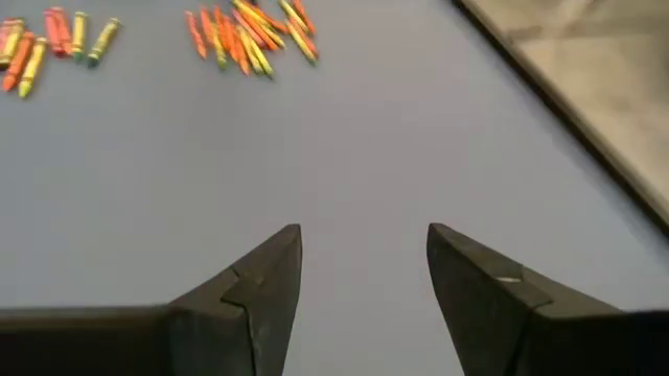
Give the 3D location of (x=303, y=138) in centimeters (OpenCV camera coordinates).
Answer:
(-3.1, -5.0, 36.3)

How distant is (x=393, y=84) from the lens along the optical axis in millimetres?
435

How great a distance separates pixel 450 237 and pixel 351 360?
0.196 m

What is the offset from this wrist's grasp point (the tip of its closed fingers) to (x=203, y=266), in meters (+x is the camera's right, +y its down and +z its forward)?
(-0.115, 0.047, 0.163)

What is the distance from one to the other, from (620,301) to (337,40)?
1.425 ft

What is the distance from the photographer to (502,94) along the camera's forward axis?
0.458 m

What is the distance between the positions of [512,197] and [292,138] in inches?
9.56

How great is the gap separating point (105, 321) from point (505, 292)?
0.217 feet

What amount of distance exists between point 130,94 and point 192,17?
0.155 m

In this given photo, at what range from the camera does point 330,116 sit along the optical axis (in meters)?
0.387

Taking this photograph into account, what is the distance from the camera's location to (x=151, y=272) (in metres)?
0.264

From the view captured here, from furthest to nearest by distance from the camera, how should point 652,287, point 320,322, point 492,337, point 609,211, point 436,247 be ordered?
point 609,211
point 652,287
point 320,322
point 436,247
point 492,337

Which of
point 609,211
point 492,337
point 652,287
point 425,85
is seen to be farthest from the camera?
point 425,85

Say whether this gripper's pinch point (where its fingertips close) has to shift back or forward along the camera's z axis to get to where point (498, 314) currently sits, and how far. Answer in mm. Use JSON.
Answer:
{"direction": "back", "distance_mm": 40}

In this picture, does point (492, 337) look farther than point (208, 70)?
No

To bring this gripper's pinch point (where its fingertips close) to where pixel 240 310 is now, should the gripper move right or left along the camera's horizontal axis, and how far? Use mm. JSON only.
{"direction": "left", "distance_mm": 26}

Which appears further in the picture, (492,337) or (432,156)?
(432,156)

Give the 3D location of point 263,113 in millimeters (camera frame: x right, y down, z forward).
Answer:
(-76, -79, 375)

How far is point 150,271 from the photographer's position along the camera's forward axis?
26.5 centimetres

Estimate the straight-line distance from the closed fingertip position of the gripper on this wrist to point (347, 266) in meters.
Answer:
0.188

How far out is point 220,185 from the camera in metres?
0.316

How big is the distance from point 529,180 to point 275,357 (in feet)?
1.257

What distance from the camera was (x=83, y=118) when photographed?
0.335 meters

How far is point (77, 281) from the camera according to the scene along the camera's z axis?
253 mm

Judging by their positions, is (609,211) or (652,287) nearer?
(652,287)

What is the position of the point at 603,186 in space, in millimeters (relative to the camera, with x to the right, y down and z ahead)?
(313, 1, 388)

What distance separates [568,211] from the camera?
360 millimetres
